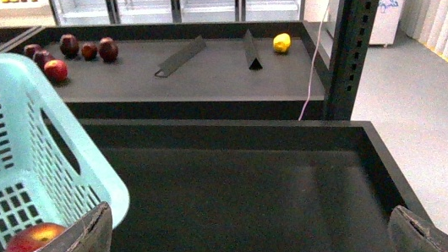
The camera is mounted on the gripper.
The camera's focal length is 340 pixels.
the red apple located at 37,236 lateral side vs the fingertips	Left
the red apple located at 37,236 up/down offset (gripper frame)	Down by 21.4 centimetres
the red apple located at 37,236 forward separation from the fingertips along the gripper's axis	19.8 centimetres
